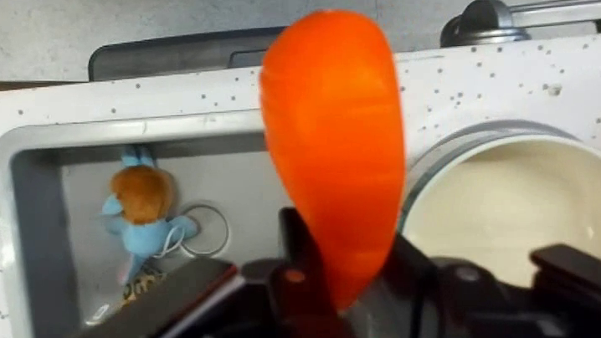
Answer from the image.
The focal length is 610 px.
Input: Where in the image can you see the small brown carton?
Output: I don't see a small brown carton.
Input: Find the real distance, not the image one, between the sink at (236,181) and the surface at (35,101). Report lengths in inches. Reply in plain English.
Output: The distance separating the sink at (236,181) and the surface at (35,101) is roughly 5.9 in.
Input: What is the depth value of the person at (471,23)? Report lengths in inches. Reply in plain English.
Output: No person in view, so I can't say.
